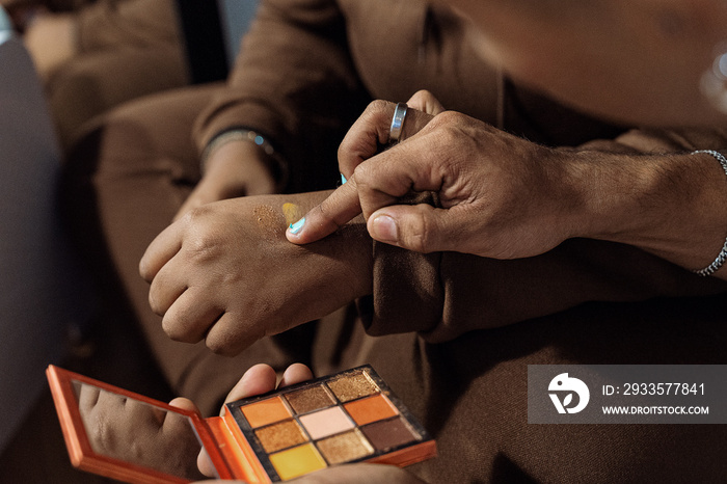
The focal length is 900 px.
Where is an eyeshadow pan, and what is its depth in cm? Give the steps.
Pixel: (297, 461)
Endpoints: (273, 465), (322, 458)
Size in the image = √((322 − 273)² + (465 − 458)²) = 49 px
True size ≈ 2.3 cm
Depth = focal length × true size ÷ size in the image = 900 × 2.3 ÷ 49 = 42.2 cm
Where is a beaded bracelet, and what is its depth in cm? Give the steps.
Pixel: (724, 247)
Endpoints: (712, 273), (715, 151)
Size in the image = √((715 − 712)² + (273 − 151)²) = 122 px
True size ≈ 6.6 cm
Depth = focal length × true size ÷ size in the image = 900 × 6.6 ÷ 122 = 48.7 cm
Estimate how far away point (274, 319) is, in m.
0.463
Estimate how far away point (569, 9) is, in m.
0.301
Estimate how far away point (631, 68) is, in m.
0.311
